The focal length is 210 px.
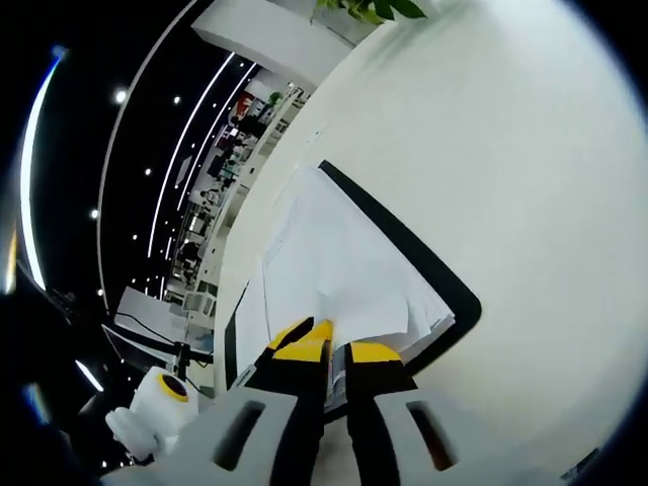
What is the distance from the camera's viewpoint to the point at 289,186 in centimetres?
44.3

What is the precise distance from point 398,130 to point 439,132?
62 millimetres

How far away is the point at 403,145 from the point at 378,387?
20.5 centimetres

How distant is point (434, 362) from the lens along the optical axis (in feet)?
0.327

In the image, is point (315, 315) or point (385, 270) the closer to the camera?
point (385, 270)

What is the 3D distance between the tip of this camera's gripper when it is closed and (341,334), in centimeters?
1.8

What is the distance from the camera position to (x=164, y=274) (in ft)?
15.302

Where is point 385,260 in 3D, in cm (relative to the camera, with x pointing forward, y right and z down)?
(14.8, 3.7, 0.8)

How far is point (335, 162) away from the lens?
29.9cm

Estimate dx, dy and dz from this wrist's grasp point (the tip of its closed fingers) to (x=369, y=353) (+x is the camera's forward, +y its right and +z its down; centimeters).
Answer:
(-3.3, 1.3, -1.2)

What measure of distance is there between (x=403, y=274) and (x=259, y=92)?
7.100 m

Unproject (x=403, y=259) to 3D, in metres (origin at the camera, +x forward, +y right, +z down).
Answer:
(0.137, 0.047, 0.007)

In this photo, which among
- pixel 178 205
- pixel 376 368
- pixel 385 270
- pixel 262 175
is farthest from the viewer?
pixel 178 205

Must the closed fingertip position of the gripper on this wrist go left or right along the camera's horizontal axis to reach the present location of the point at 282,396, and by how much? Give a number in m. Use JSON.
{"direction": "left", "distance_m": 0.021}

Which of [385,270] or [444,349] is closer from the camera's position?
[444,349]

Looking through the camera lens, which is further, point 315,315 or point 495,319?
point 315,315

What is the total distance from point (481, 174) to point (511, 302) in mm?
85

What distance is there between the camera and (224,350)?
0.459 meters

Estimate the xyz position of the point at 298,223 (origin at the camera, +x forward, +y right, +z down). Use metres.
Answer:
(0.300, -0.049, -0.036)

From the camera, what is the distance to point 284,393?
0.062 metres

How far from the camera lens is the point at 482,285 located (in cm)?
9.5

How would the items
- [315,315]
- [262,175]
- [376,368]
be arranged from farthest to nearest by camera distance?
[262,175], [315,315], [376,368]

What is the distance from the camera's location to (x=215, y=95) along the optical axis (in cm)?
420.7

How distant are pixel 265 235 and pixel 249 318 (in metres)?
0.185

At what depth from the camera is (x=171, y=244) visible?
490.6 centimetres

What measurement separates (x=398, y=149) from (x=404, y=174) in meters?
0.039

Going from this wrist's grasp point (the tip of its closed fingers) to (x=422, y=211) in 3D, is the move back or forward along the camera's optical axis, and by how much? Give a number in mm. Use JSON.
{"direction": "forward", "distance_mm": 21}
